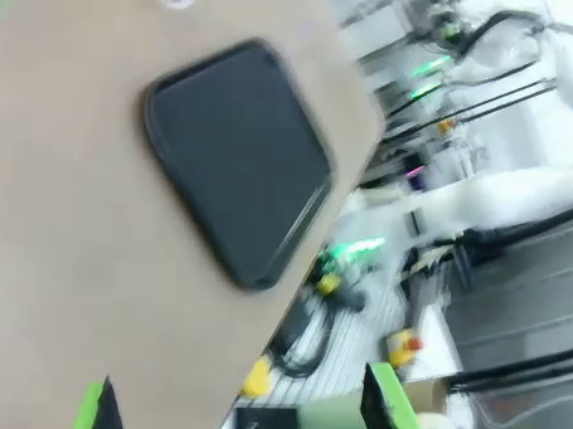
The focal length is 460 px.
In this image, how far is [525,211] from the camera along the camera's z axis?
781 millimetres

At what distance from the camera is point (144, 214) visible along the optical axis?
409mm

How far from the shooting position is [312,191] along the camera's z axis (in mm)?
688

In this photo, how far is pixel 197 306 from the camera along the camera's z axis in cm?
43.1

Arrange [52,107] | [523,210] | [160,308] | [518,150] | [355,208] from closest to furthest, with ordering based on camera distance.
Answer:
[52,107] → [160,308] → [523,210] → [355,208] → [518,150]

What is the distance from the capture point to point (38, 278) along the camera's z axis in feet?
0.988

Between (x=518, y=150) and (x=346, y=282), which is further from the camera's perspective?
(x=518, y=150)

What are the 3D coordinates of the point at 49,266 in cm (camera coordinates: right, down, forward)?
(-17.8, 3.8, 31.2)

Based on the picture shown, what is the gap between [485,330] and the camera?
2.836 metres

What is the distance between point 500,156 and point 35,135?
2.351m

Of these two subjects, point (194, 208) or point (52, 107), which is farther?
point (194, 208)

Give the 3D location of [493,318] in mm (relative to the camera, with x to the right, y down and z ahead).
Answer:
(1429, 699, 2873)

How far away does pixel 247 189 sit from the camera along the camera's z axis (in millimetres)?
549

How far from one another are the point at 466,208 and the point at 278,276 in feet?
1.593

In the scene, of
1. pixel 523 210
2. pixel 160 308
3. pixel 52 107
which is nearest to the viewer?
pixel 52 107

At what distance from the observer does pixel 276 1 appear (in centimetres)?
81.4

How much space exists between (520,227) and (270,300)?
1.798ft

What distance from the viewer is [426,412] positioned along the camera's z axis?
2.008ft

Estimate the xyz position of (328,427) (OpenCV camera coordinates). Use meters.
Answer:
(0.075, 0.355, 0.708)

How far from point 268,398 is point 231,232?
1.104 feet

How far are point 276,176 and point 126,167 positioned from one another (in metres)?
0.249

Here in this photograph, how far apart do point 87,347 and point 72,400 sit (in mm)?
44

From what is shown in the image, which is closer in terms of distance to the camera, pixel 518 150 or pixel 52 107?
pixel 52 107
